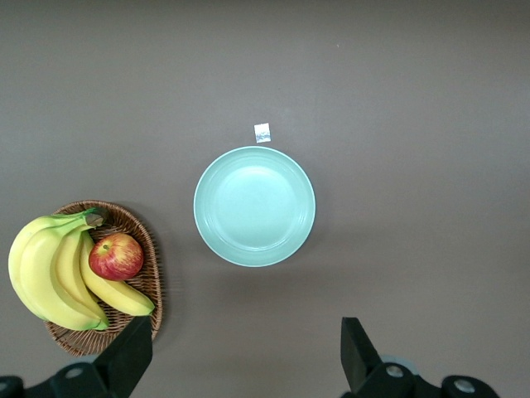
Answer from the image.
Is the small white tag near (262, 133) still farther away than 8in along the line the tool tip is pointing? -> Yes.
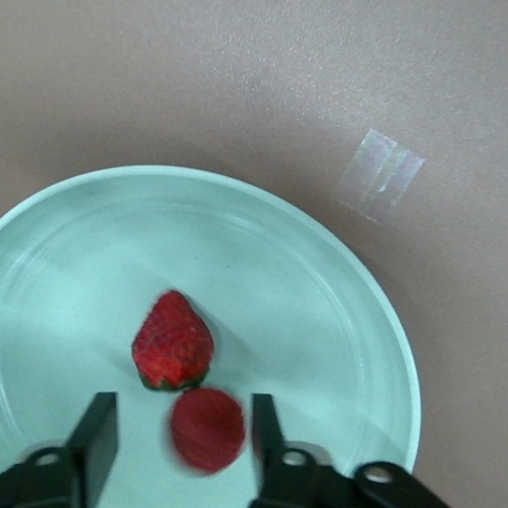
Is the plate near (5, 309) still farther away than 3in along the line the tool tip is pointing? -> No.
